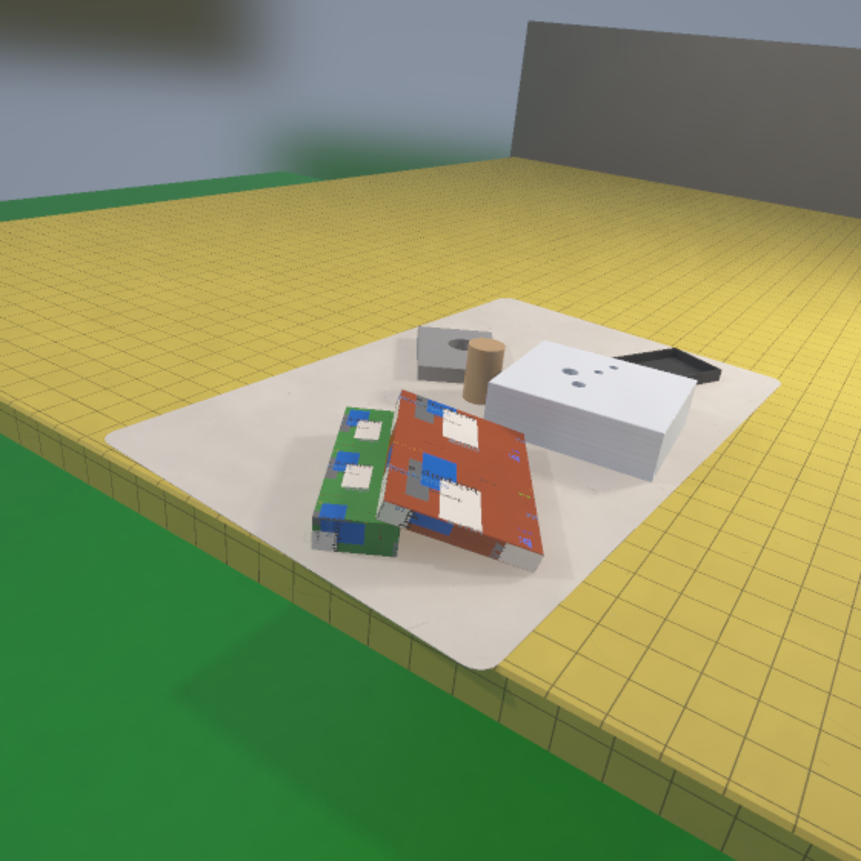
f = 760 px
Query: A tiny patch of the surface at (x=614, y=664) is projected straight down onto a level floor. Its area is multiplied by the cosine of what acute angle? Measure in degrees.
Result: approx. 0 deg
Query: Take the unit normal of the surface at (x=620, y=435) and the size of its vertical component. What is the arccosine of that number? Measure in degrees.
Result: approx. 90 deg
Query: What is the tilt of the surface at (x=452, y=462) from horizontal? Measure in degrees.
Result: approx. 16 deg
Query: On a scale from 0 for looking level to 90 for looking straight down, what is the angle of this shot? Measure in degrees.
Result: approx. 27 deg
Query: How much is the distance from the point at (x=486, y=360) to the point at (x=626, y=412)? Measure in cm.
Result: approx. 10.4 cm
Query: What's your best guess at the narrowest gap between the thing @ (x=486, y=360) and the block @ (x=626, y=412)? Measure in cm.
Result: approx. 0.9 cm
